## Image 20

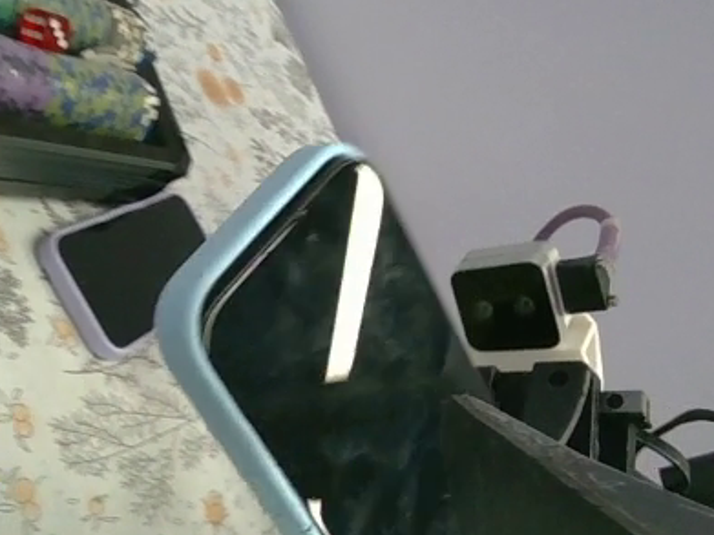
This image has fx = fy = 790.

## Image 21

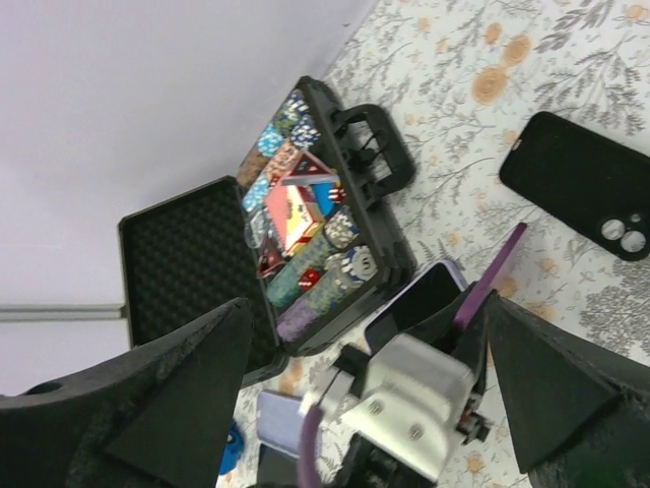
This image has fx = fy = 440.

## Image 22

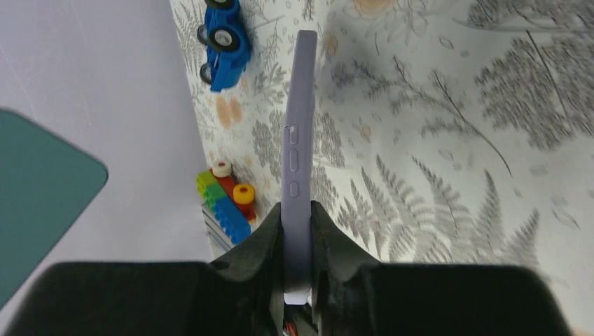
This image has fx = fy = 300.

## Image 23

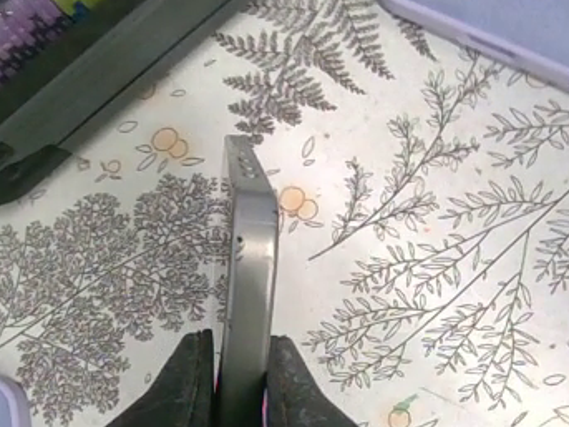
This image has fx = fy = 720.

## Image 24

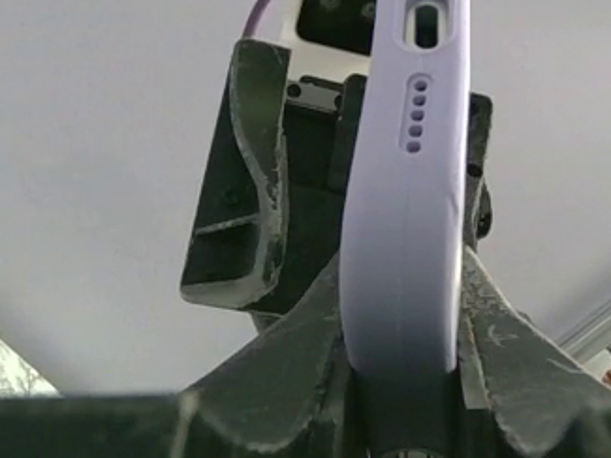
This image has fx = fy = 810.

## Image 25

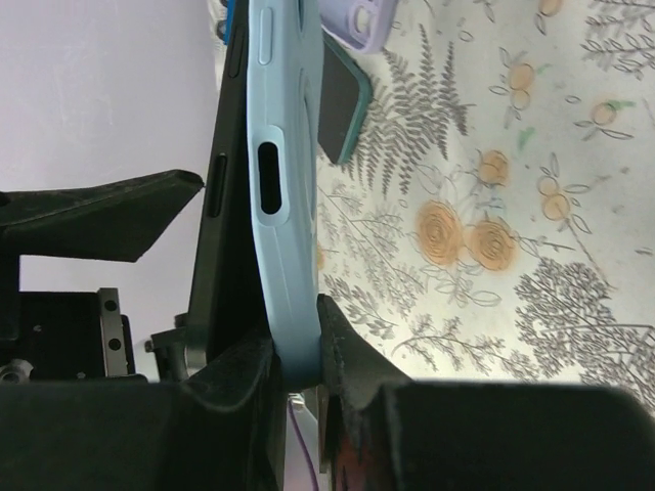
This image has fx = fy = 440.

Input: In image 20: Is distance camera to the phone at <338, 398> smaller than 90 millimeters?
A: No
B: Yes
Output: A
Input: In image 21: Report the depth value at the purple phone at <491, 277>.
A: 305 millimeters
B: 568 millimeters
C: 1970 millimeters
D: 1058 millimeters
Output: A
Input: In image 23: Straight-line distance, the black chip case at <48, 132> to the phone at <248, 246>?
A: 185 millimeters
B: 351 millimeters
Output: A
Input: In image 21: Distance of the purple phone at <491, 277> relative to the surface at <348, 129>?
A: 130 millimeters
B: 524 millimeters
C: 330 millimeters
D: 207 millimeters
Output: C
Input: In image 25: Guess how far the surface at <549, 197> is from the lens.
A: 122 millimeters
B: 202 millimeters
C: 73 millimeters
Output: B
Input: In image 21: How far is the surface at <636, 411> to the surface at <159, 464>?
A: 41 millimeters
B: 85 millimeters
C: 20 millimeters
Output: B
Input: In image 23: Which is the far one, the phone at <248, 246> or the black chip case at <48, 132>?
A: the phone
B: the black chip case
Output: B
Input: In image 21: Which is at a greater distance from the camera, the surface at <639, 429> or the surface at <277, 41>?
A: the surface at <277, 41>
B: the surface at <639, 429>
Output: A
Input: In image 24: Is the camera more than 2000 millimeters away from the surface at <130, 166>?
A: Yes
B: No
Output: B
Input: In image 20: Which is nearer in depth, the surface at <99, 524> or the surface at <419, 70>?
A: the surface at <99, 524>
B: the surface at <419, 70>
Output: A
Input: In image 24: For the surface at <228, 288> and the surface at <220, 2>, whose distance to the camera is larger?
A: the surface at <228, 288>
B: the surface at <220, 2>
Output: B
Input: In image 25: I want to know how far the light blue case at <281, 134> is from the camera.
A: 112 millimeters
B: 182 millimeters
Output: A
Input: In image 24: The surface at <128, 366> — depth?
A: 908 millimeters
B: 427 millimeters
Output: A
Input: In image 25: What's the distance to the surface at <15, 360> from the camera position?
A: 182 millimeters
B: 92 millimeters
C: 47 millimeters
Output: A
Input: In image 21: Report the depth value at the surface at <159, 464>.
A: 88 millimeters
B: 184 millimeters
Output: A
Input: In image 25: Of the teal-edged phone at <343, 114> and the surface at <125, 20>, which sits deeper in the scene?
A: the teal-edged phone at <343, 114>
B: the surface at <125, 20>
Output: B
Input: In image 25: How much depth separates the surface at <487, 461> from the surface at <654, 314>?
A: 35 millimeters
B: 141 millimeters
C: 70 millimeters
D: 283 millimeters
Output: B
